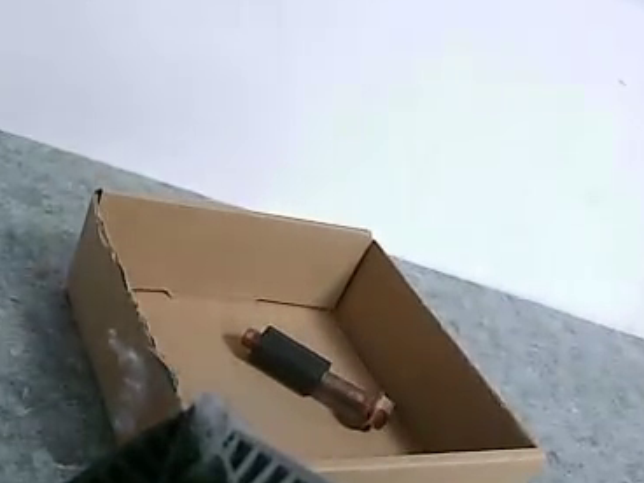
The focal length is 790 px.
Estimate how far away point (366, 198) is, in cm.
50.2
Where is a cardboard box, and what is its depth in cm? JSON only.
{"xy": [168, 282], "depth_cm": 37.3}
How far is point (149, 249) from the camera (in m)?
0.35
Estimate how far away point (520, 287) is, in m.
0.56
